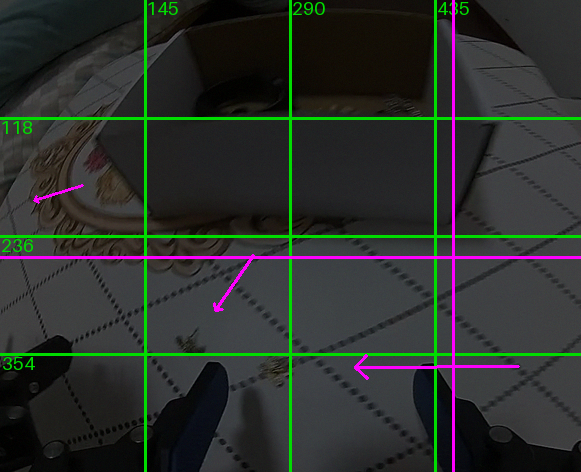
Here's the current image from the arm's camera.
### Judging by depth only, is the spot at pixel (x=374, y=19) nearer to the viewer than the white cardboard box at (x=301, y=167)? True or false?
false

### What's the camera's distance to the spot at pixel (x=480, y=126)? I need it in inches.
4.1 inches

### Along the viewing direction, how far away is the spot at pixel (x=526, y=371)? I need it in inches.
4.6 inches

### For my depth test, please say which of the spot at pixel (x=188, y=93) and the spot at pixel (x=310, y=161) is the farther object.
the spot at pixel (x=188, y=93)

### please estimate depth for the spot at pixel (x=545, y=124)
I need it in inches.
7.9 inches

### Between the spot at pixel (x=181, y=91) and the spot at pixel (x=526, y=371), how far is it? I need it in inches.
10.5 inches

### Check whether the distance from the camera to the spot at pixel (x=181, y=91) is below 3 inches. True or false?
false

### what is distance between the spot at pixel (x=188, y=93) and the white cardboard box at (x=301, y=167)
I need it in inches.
5.3 inches

